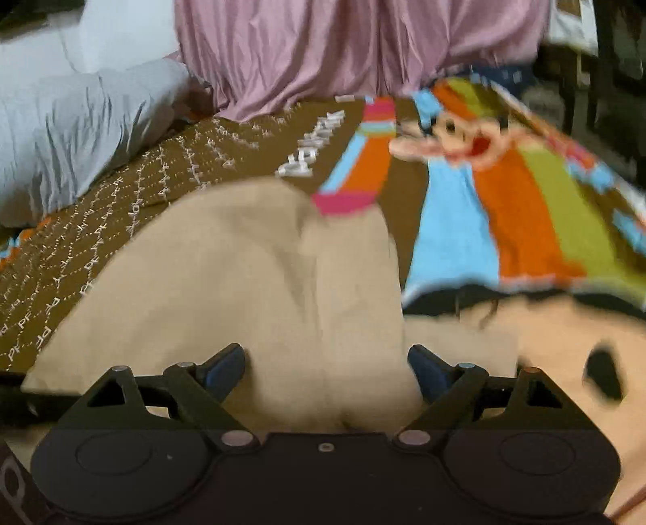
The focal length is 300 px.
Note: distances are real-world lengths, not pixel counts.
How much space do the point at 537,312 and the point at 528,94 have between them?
0.991 meters

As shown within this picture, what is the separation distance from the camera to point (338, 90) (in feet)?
3.349

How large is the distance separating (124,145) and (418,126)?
85.2 centimetres

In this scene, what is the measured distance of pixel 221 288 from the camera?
0.161m

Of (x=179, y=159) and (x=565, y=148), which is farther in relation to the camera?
(x=179, y=159)

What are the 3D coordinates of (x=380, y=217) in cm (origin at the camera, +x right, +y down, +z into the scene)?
(4.7, -5.3, 25.3)

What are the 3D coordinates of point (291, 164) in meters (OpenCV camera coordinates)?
(-0.064, -0.209, 0.522)

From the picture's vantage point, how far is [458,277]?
0.237m

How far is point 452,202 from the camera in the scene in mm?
347

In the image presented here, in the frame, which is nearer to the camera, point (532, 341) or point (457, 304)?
point (532, 341)

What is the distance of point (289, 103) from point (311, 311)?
956 mm

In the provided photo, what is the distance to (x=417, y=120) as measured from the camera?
653 millimetres

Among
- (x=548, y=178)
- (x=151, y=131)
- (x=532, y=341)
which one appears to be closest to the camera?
(x=532, y=341)

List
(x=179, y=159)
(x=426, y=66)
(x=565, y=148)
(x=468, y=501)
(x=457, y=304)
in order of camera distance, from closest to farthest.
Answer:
1. (x=468, y=501)
2. (x=457, y=304)
3. (x=565, y=148)
4. (x=179, y=159)
5. (x=426, y=66)

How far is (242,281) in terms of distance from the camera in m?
0.164

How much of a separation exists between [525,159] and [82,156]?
3.537 ft

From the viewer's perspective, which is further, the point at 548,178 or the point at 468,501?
the point at 548,178

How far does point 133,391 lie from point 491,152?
1.716 feet

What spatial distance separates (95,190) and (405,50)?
1.204m

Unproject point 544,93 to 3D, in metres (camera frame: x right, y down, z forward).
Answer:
(0.741, -0.630, 0.676)

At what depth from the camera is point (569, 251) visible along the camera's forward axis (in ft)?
0.725

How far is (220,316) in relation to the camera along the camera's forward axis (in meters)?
0.151

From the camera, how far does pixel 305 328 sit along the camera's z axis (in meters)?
0.143
